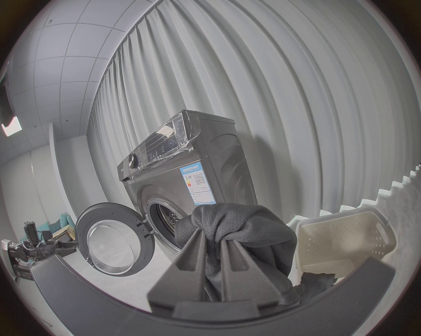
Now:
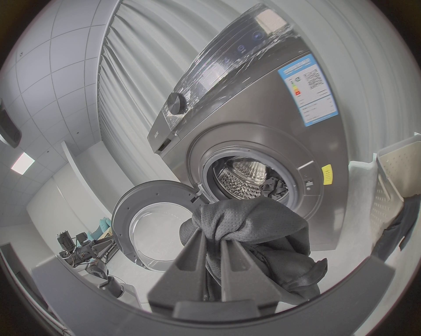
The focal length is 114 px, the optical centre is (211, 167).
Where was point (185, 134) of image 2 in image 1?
[138, 180]
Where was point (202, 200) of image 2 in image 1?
[146, 226]
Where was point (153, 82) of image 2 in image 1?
[142, 110]
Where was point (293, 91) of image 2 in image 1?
[187, 183]
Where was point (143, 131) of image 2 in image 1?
[123, 146]
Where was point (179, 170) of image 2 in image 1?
[133, 200]
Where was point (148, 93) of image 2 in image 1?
[136, 117]
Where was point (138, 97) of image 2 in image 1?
[127, 116]
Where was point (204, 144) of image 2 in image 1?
[148, 191]
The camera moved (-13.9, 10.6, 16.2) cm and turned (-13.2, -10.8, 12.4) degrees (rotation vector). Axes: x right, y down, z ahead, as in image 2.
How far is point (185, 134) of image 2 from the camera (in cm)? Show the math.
In image 1: (138, 180)
Lens distortion: too large to triangulate
Depth by eye ≈ 33.0 cm
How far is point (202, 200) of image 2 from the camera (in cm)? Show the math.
In image 1: (146, 226)
Lens distortion: too large to triangulate
Depth by eye ≈ 47.8 cm
